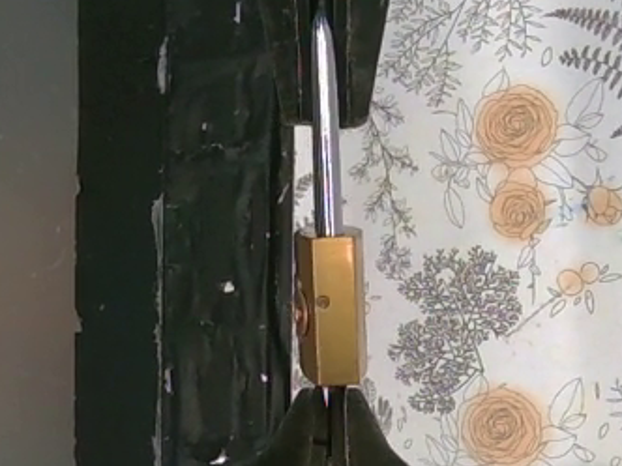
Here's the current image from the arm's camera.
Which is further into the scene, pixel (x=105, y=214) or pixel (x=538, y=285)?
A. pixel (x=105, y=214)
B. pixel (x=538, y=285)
A
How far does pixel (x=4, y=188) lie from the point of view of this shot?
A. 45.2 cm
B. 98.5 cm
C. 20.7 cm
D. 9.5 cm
A
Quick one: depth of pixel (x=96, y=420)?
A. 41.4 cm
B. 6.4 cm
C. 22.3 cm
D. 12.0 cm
A
